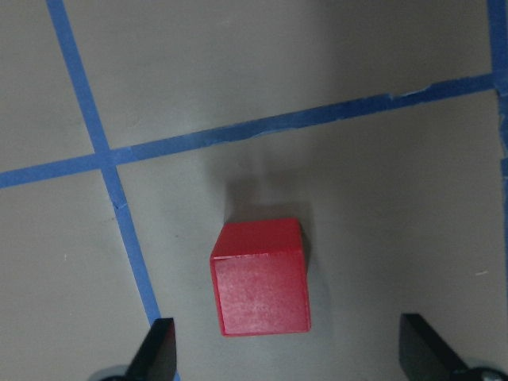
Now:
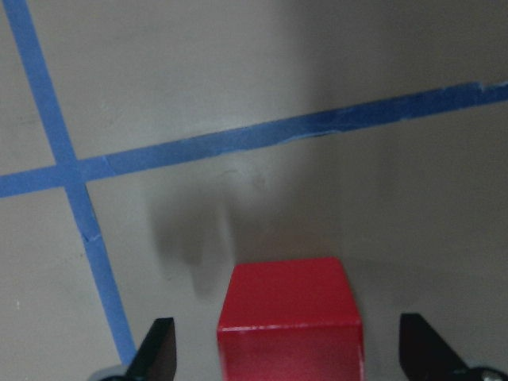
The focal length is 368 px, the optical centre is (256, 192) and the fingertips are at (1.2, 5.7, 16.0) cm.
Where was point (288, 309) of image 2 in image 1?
[258, 246]
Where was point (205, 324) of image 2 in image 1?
[203, 268]
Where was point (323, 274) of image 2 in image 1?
[284, 226]
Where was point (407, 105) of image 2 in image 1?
[340, 110]
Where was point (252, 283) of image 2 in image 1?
[235, 233]
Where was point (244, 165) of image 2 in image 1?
[228, 153]
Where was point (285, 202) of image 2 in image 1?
[257, 179]
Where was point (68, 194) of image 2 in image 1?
[103, 174]
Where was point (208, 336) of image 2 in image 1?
[205, 277]
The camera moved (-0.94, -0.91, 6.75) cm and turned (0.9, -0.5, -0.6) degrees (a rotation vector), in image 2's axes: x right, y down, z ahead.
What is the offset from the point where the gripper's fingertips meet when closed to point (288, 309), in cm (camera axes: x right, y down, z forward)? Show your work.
Match in image 1: (258, 246)
Lens distortion: small
Corrected for the turn = (258, 246) rotated by (-0.9, 0.5, 0.6) degrees = (261, 252)
Shift in y = 252 - 309 = -57 px
Pixels from centre = 252 - 192 = 60 px
Depth = (focal length · move down - pixels from centre · move ahead) / shift = (368 · (-0.91) - 60 · 6.75) / (-57) = (-334.88 - 405) / (-57) = -739.88 / (-57) = 13.0 cm
Right of the camera = (x - centre x) · depth / focal length = (288 - 256) · 13.0 / 368 = 1.1 cm
Down from the camera = (y - centre y) · depth / focal length = (309 - 192) · 13.0 / 368 = 4.1 cm
From the fingertips = (right, down, depth) - fingertips = (1.1, 4.1, 13.0) - (1.2, 5.7, 16.0) = (-0.1, -1.6, -3.0) cm
Between the fingers? no
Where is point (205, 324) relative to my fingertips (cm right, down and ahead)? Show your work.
Match in image 1: (203, 268)
Lens distortion: small
Corrected for the turn = (203, 268) rotated by (-0.9, 0.5, 0.6) degrees = (205, 273)
Shift in y = 273 - 324 = -51 px
Pixels from centre = 273 - 192 = 81 px
Depth = (focal length · move down - pixels from centre · move ahead) / shift = (368 · (-0.91) - 81 · 6.75) / (-51) = (-334.88 - 546.75) / (-51) = -881.63 / (-51) = 17.3 cm
Right of the camera = (x - centre x) · depth / focal length = (205 - 256) · 17.3 / 368 = -2.4 cm
Down from the camera = (y - centre y) · depth / focal length = (324 - 192) · 17.3 / 368 = 6.2 cm
From the fingertips = (right, down, depth) - fingertips = (-2.4, 6.2, 17.3) - (1.2, 5.7, 16.0) = (-3.6, 0.5, 1.3) cm
Between the fingers? maybe
